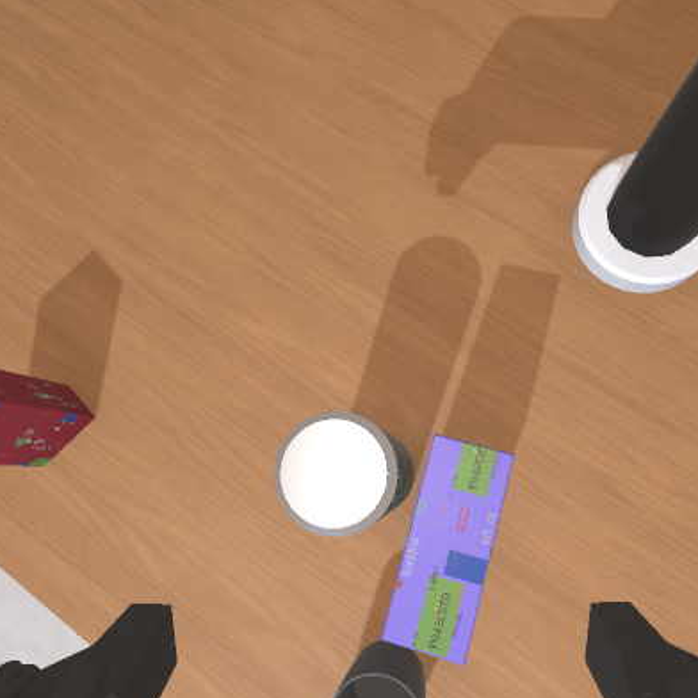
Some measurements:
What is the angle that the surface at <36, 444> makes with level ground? 90 deg
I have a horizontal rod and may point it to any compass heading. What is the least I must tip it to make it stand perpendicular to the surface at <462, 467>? 90 deg
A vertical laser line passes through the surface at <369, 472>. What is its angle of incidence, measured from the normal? 0 deg
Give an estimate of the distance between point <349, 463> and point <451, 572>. 0.062 metres
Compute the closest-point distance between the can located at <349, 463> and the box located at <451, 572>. 0.009 metres
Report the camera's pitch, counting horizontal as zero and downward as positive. 74 deg
